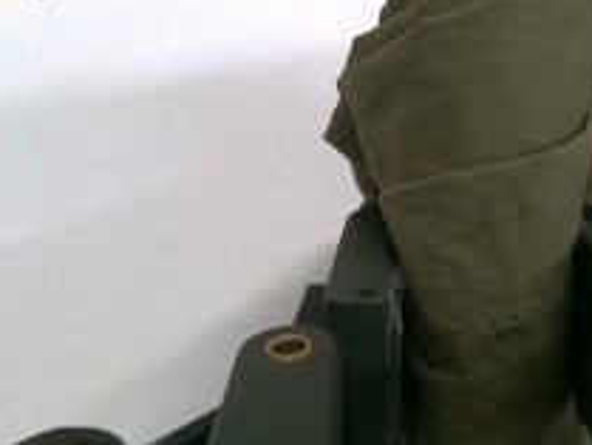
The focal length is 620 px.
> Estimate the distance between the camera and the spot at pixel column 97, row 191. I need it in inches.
7.1 in
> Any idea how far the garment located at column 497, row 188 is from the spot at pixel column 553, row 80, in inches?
0.6 in
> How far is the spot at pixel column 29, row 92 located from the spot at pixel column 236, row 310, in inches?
3.4 in
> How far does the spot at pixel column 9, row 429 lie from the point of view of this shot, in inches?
5.7 in
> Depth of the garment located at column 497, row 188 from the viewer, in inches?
2.9 in
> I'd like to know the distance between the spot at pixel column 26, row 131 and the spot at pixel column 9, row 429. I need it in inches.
3.2 in
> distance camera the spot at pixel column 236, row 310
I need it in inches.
6.9 in
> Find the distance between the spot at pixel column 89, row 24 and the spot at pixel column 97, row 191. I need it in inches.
2.4 in
